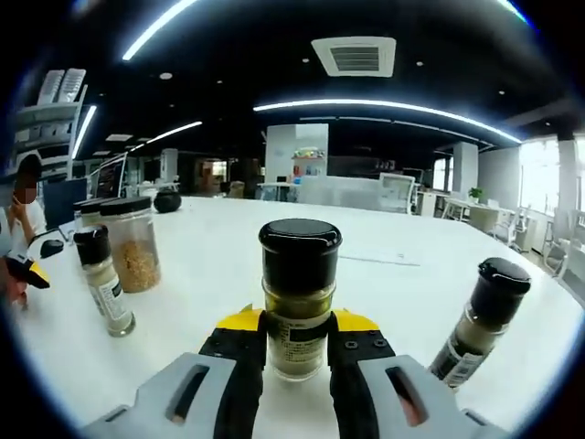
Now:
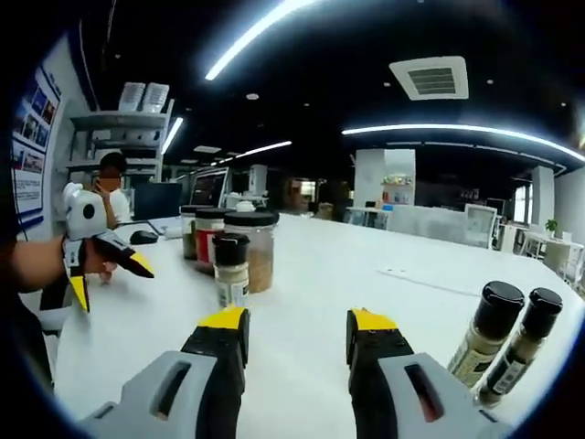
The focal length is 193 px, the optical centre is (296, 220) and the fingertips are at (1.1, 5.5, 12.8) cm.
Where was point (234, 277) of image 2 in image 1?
[100, 278]
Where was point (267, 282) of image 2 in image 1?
[153, 277]
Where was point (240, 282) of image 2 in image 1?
[107, 282]
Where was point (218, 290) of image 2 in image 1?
[93, 295]
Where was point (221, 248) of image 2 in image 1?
[86, 245]
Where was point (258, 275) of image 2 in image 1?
[141, 270]
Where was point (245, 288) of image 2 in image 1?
[115, 289]
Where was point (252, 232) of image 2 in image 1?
[127, 220]
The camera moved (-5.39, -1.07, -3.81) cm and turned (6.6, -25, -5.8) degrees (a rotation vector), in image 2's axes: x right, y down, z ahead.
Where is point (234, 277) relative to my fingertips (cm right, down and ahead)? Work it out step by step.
Same point in image 1: (100, 278)
Lens distortion: too large to triangulate
Depth ≈ 18.8 cm
Right of the camera ≈ -6.5 cm
Down from the camera ≈ 5.9 cm
Offset = (right, down, depth) − fingertips = (-6.5, 5.9, 18.8) − (1.1, 5.5, 12.8) = (-7.6, 0.4, 6.0) cm
Between the fingers? no
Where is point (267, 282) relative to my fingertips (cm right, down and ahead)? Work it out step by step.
Same point in image 1: (153, 277)
Lens distortion: too large to triangulate
Depth ≈ 30.4 cm
Right of the camera ≈ -4.8 cm
Down from the camera ≈ 10.1 cm
Offset = (right, down, depth) − fingertips = (-4.8, 10.1, 30.4) − (1.1, 5.5, 12.8) = (-5.9, 4.6, 17.6) cm
Between the fingers? no
